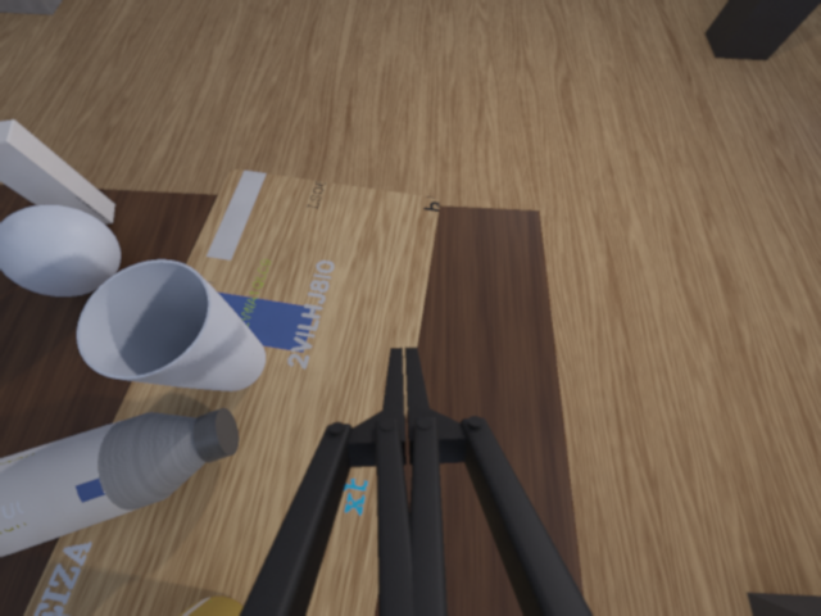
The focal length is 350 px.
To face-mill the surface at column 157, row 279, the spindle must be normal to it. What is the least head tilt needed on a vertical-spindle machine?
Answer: approx. 86°
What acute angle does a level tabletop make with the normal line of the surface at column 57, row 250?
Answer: approx. 42°
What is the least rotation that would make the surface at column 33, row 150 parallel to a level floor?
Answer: approx. 90°
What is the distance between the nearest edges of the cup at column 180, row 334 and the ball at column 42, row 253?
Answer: approx. 90 mm
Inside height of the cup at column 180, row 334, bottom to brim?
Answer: approx. 92 mm
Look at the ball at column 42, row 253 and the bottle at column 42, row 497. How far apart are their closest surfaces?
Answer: approx. 106 mm
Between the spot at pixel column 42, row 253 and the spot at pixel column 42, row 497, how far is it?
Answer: approx. 153 mm
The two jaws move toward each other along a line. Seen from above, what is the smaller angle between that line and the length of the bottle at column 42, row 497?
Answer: approx. 16°
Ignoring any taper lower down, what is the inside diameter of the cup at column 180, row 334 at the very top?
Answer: approx. 60 mm
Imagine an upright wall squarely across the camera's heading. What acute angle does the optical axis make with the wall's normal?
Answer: approx. 68°
